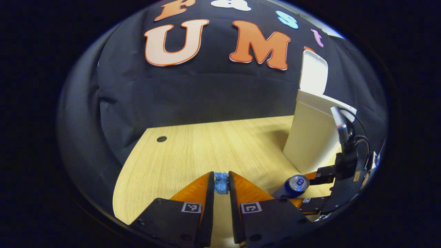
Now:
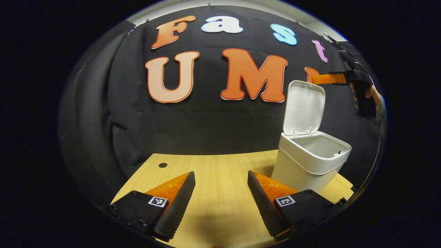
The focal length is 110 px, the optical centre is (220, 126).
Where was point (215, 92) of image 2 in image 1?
[224, 54]
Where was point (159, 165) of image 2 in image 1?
[157, 140]
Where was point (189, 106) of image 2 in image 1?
[194, 68]
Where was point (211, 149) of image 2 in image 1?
[215, 116]
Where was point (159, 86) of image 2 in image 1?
[159, 50]
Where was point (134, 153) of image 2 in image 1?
[126, 131]
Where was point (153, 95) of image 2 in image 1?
[151, 60]
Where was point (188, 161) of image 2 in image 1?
[190, 131]
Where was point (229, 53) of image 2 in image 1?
[239, 23]
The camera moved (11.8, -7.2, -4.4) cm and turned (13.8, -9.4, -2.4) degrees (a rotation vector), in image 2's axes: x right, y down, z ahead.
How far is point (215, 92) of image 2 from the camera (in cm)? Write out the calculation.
Same point in image 1: (224, 54)
Lens distortion: too large to triangulate
Depth ~ 49.3 cm
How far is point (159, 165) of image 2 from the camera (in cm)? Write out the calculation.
Same point in image 1: (157, 140)
Lens distortion: too large to triangulate
Depth ~ 51.7 cm
